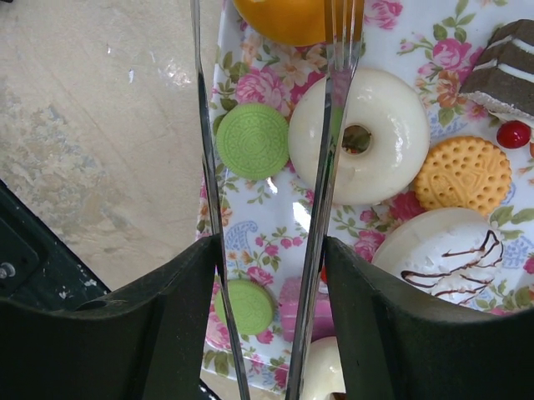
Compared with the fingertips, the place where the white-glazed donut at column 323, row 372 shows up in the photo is lower.
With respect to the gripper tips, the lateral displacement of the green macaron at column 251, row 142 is 0.4 inches left.
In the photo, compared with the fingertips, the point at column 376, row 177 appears higher.
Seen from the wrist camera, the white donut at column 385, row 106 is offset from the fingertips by 2.1 inches right.
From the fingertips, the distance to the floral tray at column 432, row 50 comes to 5.1 inches.
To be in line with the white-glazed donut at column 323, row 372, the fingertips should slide 1.1 inches right.
